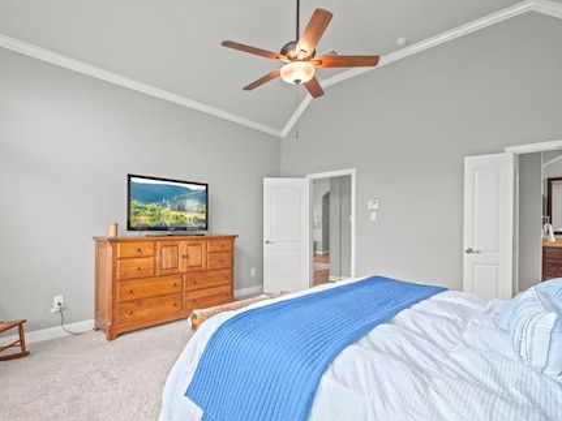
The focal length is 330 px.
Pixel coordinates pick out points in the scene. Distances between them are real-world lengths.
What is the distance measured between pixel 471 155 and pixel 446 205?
62 cm

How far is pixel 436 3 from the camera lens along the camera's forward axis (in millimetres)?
3524

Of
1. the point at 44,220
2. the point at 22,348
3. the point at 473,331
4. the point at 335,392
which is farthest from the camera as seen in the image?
the point at 44,220

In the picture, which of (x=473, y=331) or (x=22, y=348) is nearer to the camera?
(x=473, y=331)

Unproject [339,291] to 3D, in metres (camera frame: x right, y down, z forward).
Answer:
(0.40, 0.57, 2.26)

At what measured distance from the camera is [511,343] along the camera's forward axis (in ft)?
4.53

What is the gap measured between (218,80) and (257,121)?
44.0 inches

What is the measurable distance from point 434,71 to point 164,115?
344 centimetres

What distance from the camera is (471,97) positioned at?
12.9 feet

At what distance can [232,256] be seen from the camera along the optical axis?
4333 millimetres

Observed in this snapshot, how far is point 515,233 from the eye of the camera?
3676 mm

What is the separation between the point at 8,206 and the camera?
2.95 meters

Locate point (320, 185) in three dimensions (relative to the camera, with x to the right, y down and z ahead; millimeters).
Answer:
(1116, -697, 9565)

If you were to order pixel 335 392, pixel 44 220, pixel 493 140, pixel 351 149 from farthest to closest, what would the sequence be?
pixel 351 149, pixel 493 140, pixel 44 220, pixel 335 392

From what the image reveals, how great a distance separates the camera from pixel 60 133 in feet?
10.8

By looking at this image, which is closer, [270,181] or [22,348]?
[22,348]

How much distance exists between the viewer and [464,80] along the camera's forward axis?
3979 millimetres

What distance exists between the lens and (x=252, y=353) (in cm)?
133

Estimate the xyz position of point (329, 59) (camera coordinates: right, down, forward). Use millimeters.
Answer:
(349, -1106, 2455)

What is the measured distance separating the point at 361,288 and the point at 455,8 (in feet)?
10.6

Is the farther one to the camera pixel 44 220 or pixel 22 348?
pixel 44 220

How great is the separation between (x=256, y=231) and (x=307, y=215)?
88 centimetres

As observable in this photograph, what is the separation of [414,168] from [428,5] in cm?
178
